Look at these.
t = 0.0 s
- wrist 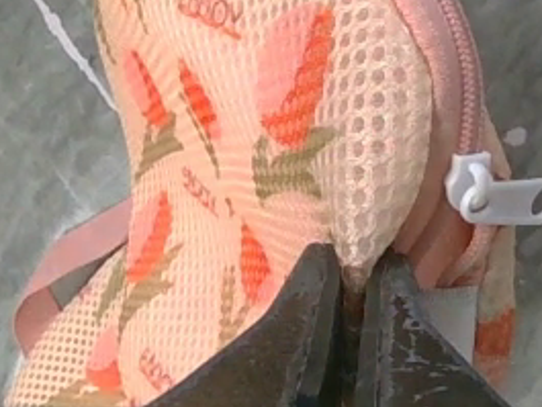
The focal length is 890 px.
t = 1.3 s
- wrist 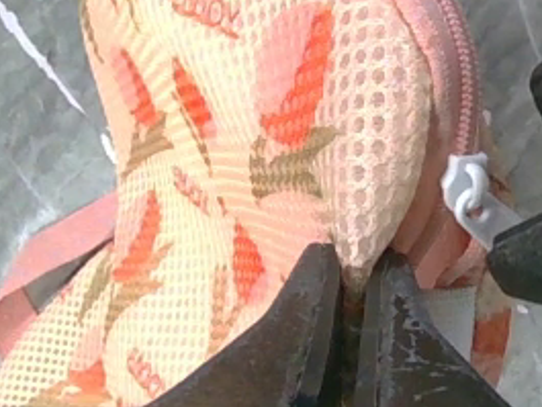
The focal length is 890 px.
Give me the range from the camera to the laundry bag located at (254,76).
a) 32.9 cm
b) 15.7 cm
b
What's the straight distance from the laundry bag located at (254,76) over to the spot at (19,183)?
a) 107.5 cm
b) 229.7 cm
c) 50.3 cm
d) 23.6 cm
d
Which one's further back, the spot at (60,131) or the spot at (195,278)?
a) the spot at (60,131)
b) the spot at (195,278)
a
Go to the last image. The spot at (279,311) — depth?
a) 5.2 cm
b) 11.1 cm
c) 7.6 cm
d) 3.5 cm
b
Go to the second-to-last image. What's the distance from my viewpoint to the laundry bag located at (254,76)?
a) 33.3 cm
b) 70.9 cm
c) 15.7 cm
c
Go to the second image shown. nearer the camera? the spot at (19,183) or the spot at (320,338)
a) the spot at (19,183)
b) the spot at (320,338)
b
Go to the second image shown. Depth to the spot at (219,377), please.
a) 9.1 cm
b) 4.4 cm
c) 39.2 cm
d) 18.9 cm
a
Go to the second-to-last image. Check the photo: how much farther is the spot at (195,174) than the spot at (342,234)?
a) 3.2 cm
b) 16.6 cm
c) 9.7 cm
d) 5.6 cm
d
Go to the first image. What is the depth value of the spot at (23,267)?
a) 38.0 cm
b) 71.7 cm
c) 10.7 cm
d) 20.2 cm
a
